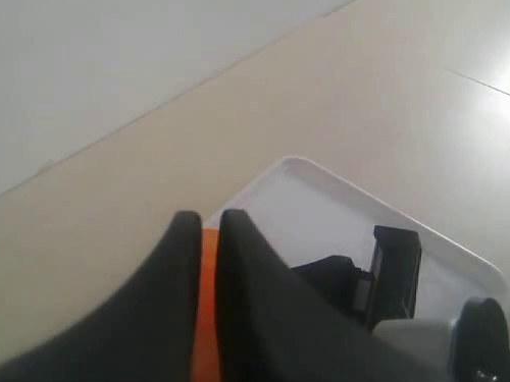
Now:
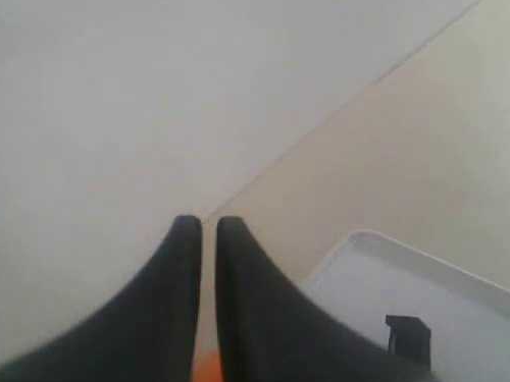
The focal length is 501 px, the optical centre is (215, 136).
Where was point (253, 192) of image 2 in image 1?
[175, 94]
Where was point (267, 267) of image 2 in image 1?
on the gripper
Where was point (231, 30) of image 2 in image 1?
out of view
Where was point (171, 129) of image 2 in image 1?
out of view
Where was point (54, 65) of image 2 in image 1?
out of view
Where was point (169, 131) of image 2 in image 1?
out of view
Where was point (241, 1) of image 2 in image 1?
out of view
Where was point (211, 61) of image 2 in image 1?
out of view
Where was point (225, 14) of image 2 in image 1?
out of view
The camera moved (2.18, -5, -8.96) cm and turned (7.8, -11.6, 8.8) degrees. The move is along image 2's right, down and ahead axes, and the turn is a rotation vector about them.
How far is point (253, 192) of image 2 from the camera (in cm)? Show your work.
Match in image 1: (175, 94)
Lens distortion: small
Without the rotation = (175, 94) rotated by (-7.8, 11.6, -8.8) degrees = (276, 161)
Disparity in y = 161 - 192 = -31 px
Pixels from centre = 161 - 136 = 25 px
Depth = (focal length * move down - pixels from centre * move ahead) / disparity = (501 * (-5) - 25 * (-8.96)) / (-31) = (-2505 - (-224)) / (-31) = -2281 / (-31) = 73.6 cm
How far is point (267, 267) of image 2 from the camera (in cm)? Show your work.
Match in image 1: it moves with the camera, so can't triangulate
Depth: about 8.9 cm
